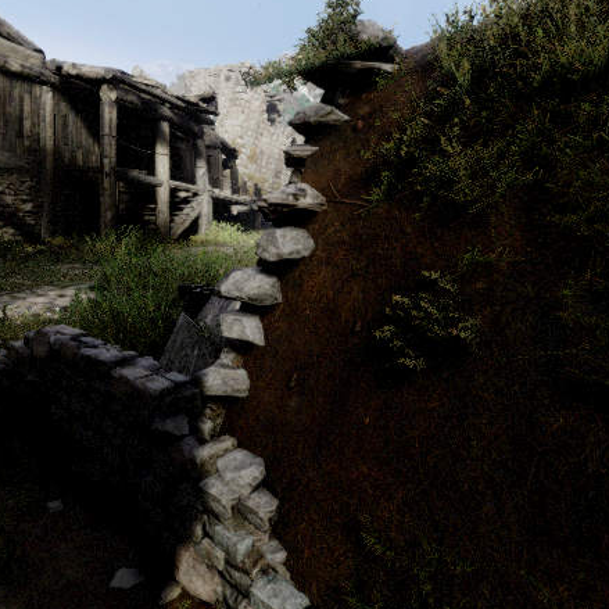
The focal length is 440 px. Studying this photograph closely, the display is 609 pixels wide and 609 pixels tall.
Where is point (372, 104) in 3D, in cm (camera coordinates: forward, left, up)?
(231, -36, 107)

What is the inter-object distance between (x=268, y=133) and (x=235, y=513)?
30775mm

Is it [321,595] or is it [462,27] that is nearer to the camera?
[321,595]

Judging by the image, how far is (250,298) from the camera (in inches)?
97.0

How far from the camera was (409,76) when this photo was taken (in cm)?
233

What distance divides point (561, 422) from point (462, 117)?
1.34 m

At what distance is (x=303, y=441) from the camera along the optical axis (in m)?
2.26

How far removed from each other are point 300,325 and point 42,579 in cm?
180

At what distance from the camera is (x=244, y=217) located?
23.3m

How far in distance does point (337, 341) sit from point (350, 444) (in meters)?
0.47

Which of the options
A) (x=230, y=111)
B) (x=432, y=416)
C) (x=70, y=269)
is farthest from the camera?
(x=230, y=111)

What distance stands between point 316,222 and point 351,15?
3.65 ft

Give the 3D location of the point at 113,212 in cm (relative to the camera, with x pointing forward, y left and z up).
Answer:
(1183, 523, 252)

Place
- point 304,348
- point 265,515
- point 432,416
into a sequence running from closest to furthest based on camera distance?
point 432,416
point 265,515
point 304,348

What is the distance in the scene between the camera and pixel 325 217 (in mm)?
2409

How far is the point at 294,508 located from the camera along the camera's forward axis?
2155 millimetres

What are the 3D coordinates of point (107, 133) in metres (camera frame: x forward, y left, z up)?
(11.49, 5.31, 4.61)

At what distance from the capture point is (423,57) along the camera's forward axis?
7.99 ft

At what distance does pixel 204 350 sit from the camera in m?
4.79

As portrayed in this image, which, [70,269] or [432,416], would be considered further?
[70,269]

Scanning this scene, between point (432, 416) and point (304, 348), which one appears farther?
point (304, 348)

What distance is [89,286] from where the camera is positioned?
303 inches

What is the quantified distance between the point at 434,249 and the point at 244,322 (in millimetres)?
1141
